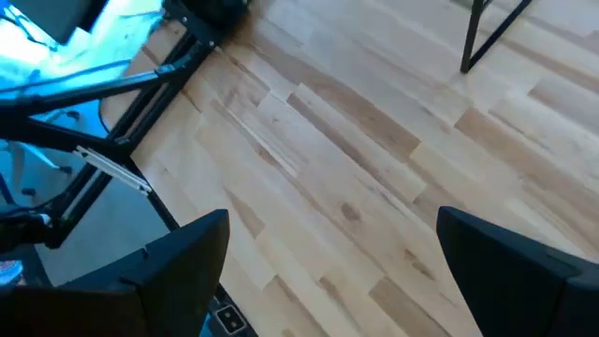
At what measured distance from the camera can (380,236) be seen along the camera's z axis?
0.453 meters

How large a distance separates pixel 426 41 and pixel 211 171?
43.8 centimetres

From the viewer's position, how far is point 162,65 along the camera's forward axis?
60.5cm

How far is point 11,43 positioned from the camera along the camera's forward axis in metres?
2.467

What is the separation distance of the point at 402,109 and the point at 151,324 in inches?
18.41

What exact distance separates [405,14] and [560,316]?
53.4cm

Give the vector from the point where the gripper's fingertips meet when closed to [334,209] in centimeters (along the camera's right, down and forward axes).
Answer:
(3.6, 4.5, 37.6)

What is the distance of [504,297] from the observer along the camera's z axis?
0.075 meters

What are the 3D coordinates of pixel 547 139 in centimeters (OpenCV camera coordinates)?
(31.9, -3.8, 39.8)

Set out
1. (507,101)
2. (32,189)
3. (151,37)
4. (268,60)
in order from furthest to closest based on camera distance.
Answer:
(32,189) > (151,37) > (268,60) > (507,101)

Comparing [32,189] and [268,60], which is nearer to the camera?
[268,60]

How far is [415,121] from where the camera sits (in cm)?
46.4

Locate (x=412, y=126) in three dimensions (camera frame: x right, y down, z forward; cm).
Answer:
(16.4, -6.4, 46.4)

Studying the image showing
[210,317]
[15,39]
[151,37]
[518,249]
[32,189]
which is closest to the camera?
[518,249]

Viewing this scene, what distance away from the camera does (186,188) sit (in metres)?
0.600

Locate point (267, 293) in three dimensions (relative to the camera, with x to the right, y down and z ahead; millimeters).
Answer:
(-63, 206, 502)

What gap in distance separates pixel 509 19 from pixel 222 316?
0.622 m

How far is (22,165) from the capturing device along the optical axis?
2221 mm

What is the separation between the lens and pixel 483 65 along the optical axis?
1.450 ft

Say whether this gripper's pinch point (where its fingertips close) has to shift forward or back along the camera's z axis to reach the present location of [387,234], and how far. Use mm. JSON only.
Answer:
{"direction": "forward", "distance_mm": 341}

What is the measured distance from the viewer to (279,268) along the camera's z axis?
50.1 cm

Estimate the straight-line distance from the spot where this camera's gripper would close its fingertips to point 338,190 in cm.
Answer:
38.2

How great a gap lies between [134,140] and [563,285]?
0.741 metres

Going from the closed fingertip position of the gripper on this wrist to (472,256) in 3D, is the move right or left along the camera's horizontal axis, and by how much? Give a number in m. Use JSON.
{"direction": "right", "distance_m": 0.037}

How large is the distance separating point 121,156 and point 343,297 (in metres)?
0.543

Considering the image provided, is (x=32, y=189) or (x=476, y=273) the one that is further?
(x=32, y=189)

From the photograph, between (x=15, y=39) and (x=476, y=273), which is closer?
(x=476, y=273)
